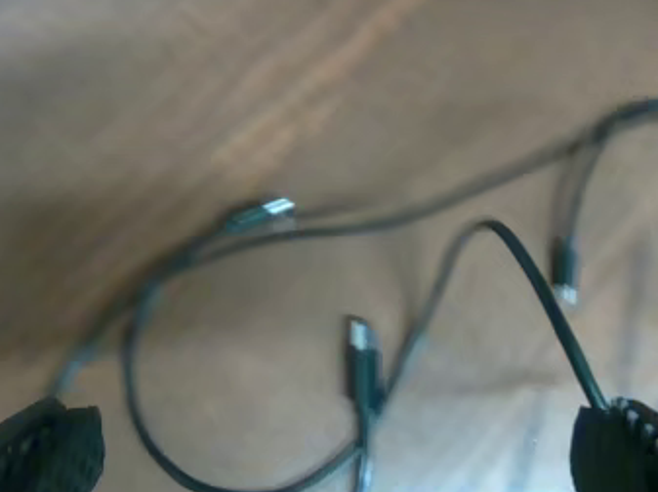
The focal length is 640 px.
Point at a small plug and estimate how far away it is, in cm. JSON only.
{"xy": [563, 252], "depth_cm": 34.3}
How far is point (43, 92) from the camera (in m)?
0.352
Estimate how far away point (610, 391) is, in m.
0.321
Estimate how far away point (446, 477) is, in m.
0.302
